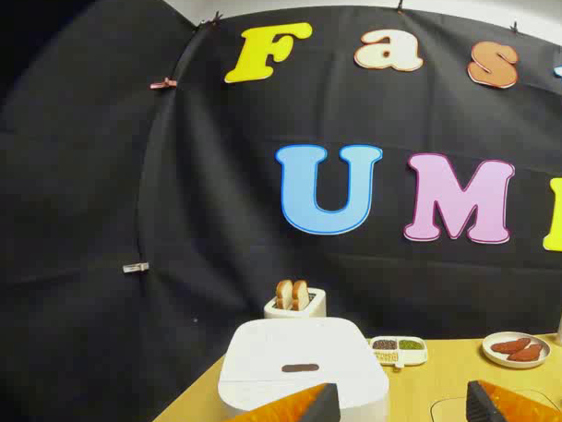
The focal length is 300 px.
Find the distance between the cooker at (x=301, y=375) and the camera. 35.3 cm
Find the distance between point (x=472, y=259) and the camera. 77.2 cm
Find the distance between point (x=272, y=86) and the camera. 102.7 cm
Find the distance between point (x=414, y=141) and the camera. 87.0 cm
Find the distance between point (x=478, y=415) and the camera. 7.8 cm
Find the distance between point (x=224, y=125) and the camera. 106.5 cm
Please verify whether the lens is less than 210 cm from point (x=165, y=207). yes
